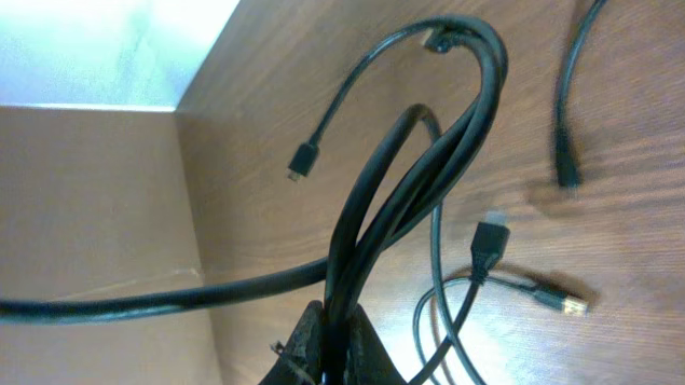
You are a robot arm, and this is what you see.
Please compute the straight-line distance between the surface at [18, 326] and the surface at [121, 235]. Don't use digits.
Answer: Two hundred thirty-three millimetres.
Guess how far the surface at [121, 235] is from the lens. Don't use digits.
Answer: Seven hundred eighty-eight millimetres.
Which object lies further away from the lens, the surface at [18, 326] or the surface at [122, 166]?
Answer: The surface at [122, 166].
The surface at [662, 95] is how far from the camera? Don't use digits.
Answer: One hundred ninety-one millimetres.
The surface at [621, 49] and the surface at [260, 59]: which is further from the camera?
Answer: The surface at [260, 59].
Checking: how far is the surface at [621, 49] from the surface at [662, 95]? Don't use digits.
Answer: Thirty-five millimetres.
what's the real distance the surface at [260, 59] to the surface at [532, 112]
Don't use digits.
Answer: Four hundred ten millimetres.
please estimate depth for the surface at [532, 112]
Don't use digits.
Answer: Two hundred forty-two millimetres.
